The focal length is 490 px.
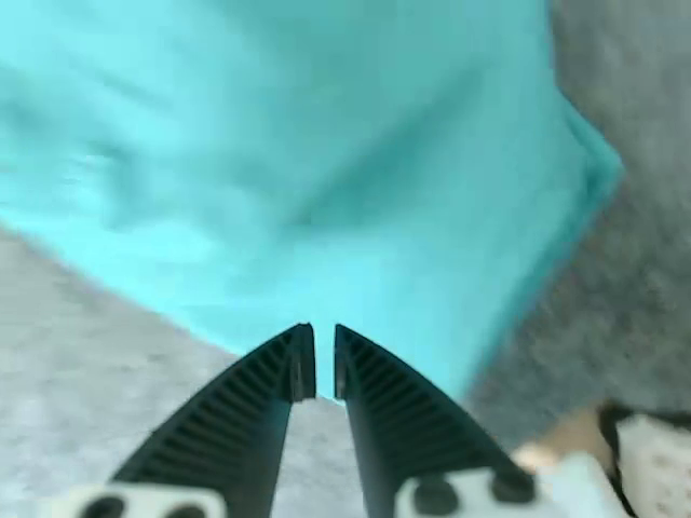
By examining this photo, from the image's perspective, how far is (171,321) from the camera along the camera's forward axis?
18.3 cm

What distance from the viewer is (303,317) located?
0.18 metres

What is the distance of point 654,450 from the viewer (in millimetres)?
161

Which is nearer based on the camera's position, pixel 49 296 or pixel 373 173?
pixel 373 173

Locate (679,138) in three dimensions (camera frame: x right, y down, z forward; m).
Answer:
(0.099, -0.036, 0.143)

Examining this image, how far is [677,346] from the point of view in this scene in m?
0.16

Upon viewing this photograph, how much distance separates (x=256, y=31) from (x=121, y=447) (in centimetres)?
17.2

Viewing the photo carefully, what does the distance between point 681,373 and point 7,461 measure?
27.5 cm

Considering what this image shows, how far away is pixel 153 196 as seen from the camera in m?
0.17

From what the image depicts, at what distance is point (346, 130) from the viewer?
0.500 ft

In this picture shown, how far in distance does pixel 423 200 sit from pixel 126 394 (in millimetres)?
140

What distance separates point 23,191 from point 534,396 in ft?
0.64

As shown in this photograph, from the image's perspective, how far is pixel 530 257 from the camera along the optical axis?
0.16 metres

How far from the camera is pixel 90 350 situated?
7.56 inches

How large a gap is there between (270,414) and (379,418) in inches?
0.87

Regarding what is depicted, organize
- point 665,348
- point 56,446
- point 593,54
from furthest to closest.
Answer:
point 56,446, point 665,348, point 593,54

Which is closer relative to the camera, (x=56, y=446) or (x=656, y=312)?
(x=656, y=312)

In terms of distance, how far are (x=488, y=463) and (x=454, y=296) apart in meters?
0.09

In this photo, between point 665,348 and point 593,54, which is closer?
point 593,54

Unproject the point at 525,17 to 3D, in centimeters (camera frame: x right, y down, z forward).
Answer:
(5.0, -6.8, 13.7)

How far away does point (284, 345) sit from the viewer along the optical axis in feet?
0.40

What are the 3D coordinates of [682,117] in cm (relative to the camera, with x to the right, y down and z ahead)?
(9.8, -4.1, 14.1)

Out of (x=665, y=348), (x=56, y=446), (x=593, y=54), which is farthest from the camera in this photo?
(x=56, y=446)
